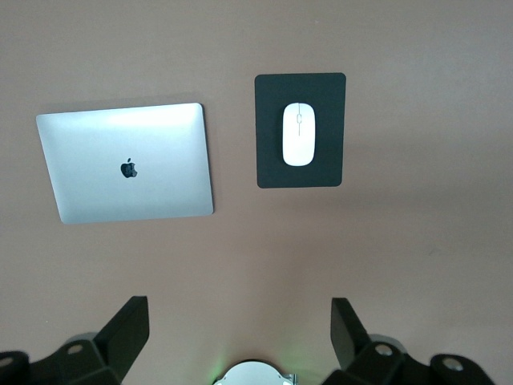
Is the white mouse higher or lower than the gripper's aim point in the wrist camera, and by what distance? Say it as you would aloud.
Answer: Up: seventeen centimetres
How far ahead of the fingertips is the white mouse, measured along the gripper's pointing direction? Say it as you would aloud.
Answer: Forty centimetres
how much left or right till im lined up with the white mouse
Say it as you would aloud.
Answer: Right: eight centimetres
